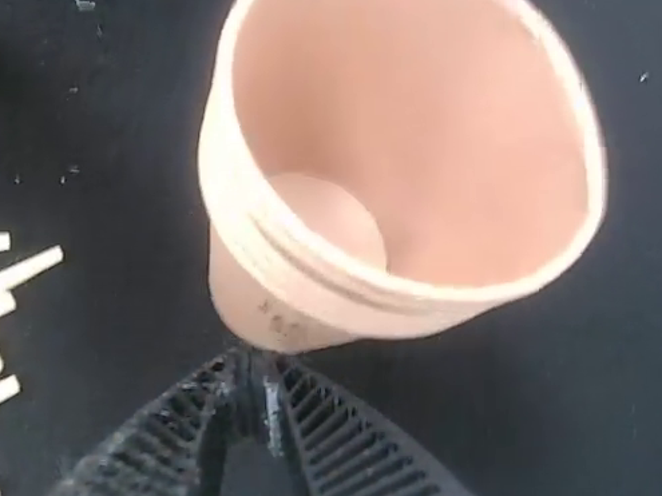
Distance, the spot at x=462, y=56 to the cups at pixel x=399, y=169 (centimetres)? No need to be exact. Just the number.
5

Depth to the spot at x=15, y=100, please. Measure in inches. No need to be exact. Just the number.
8

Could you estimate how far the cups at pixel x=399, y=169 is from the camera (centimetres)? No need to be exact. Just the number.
18

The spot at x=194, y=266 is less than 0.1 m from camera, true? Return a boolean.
false

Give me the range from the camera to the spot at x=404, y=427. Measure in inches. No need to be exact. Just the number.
8

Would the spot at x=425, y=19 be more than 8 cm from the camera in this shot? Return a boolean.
true

